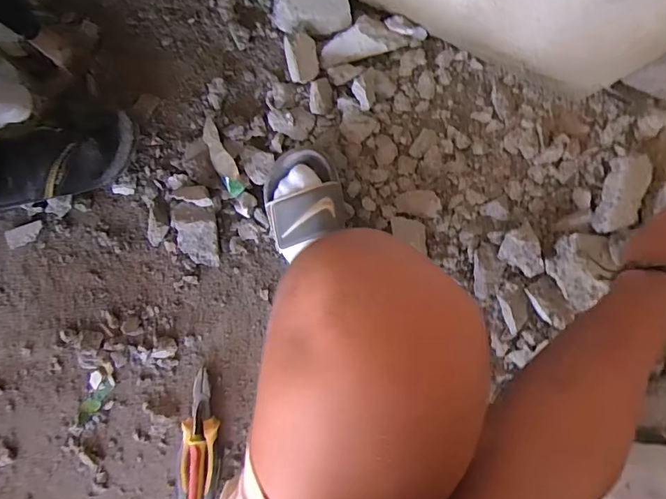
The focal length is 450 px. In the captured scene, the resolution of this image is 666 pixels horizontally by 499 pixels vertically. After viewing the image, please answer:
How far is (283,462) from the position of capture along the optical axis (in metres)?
0.218

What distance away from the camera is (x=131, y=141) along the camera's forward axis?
0.639 metres

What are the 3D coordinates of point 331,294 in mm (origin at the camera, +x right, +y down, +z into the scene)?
(-1, 19, 199)

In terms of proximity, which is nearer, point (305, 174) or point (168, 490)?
point (305, 174)

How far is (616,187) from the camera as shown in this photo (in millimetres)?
611

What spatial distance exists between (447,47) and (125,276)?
582mm

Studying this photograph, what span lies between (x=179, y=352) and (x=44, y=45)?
1.537ft

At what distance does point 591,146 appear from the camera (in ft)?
2.081

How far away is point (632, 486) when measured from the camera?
1.770ft

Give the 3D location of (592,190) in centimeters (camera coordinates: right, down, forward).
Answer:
(36.3, -8.5, 64.4)

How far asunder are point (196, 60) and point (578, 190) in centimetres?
59.0

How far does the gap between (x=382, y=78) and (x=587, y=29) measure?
251 mm

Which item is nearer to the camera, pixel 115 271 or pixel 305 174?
pixel 305 174

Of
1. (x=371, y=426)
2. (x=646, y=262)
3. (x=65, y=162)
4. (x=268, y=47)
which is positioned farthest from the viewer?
(x=268, y=47)

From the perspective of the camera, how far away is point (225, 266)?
67.7 centimetres

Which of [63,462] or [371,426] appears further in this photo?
[63,462]

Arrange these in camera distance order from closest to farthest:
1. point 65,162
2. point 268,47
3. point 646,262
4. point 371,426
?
1. point 371,426
2. point 646,262
3. point 65,162
4. point 268,47

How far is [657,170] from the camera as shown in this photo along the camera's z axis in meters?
0.631

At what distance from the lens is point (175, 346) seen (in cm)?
67.8

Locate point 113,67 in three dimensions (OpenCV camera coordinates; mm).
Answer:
(-335, -279, 667)

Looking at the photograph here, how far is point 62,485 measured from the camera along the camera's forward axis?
0.677 m

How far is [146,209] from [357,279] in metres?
0.565

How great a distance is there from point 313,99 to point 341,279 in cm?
46.7
